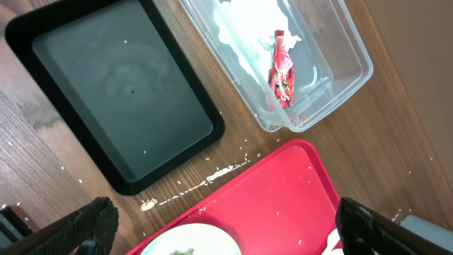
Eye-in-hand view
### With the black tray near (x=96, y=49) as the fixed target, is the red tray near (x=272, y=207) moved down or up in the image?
up

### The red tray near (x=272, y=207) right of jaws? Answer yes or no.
yes

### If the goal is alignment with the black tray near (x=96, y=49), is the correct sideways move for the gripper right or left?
left

